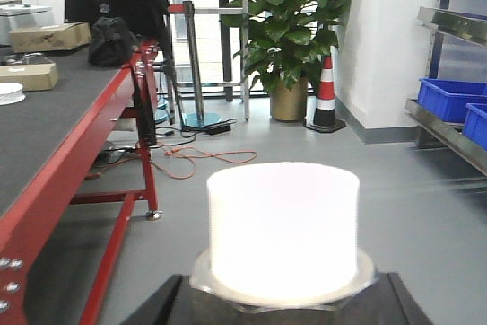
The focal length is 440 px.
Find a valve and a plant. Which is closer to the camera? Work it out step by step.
Valve: pixel (282, 250), depth ≈ 9.1 cm
Plant: pixel (287, 33), depth ≈ 283.6 cm
Compare the depths: 9.1 < 283.6
Closer to the camera: valve
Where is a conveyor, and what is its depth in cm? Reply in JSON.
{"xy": [45, 132], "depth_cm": 107.8}
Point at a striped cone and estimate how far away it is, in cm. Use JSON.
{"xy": [325, 92], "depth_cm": 301.4}
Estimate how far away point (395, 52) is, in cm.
264.7
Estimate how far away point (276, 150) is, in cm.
278.3
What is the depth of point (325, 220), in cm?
9.4
